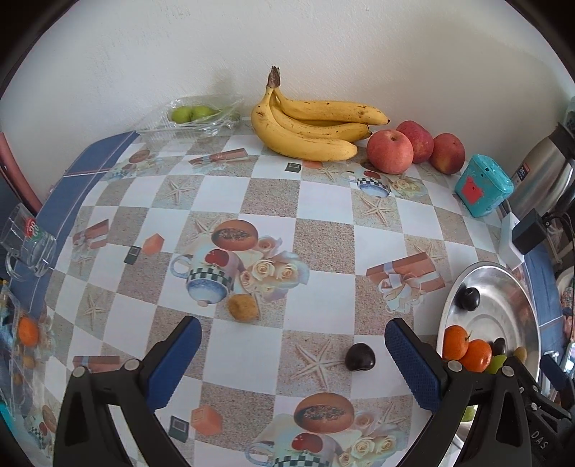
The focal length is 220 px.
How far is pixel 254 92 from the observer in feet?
1.100

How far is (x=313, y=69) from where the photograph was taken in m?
0.290

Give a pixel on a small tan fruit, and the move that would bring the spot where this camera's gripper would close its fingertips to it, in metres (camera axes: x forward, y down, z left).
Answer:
(243, 306), offset (0.048, 0.010, 0.040)

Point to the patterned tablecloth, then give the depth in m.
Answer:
(323, 230), 0.242 m

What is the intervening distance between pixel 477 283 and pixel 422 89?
14.00 inches

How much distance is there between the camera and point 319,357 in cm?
17.9

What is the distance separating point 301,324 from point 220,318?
7.6 centimetres

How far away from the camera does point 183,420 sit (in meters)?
0.139

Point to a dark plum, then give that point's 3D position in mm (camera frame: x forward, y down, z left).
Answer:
[360, 356], at (162, 86, -57)

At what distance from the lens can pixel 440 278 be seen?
0.718 ft

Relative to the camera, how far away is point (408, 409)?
0.492ft

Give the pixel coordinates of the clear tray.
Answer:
(201, 111)

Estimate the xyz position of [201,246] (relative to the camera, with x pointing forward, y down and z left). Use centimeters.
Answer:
(22.9, -0.7, 9.9)

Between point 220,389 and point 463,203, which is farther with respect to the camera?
point 463,203

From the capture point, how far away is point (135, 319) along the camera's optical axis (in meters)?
0.184

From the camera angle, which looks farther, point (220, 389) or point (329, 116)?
point (329, 116)

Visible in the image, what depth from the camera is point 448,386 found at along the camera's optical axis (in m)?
0.052

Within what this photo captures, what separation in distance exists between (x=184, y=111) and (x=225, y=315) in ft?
1.317

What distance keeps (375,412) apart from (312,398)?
62mm

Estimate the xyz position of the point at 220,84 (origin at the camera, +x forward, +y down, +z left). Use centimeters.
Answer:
(32.1, -32.9, 13.7)
